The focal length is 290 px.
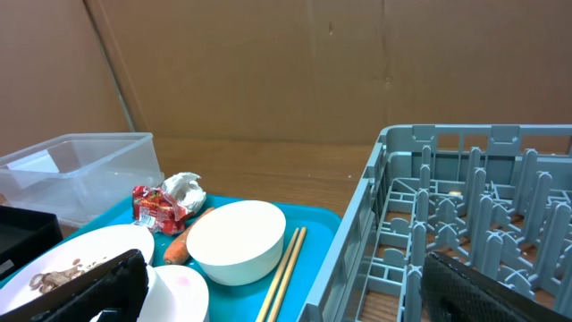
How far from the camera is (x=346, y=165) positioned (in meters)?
0.56

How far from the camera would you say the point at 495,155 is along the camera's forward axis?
0.38 metres

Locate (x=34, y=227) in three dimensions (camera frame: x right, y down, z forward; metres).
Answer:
(-0.441, 0.120, 0.508)

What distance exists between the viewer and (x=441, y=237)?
32.8cm

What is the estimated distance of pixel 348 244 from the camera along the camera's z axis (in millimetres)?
235

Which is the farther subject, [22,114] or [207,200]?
[22,114]

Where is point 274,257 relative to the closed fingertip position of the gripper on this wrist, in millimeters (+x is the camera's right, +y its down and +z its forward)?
(-9, 75, 231)

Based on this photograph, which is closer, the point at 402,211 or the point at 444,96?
the point at 402,211

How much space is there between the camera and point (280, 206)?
17.51 inches

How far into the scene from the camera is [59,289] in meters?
0.07

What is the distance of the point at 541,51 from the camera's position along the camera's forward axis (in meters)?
0.44

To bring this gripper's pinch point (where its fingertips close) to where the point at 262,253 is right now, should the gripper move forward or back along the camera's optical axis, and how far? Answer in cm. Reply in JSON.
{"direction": "forward", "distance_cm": 20.9}

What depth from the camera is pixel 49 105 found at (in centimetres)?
83.4

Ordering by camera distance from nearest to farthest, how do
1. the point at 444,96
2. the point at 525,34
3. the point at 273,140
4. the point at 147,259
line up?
the point at 147,259, the point at 525,34, the point at 444,96, the point at 273,140

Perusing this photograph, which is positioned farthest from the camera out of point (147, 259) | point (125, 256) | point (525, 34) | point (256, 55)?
point (256, 55)

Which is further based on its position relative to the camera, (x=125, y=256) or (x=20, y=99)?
(x=20, y=99)

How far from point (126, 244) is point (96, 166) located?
155 mm

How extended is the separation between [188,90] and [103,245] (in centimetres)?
50.1

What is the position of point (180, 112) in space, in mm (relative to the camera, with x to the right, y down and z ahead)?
(-307, -141, 861)

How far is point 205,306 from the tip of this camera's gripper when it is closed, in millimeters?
196

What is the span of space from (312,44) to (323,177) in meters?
0.28

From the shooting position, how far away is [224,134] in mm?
815

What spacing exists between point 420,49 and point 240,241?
17.64 inches

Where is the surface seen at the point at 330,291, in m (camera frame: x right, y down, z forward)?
(0.032, 0.090, 0.198)

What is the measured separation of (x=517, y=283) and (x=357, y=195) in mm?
153

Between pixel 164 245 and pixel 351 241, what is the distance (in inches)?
11.37

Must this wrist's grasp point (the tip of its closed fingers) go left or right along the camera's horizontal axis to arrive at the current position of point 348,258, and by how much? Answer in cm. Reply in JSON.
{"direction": "right", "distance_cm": 5.5}
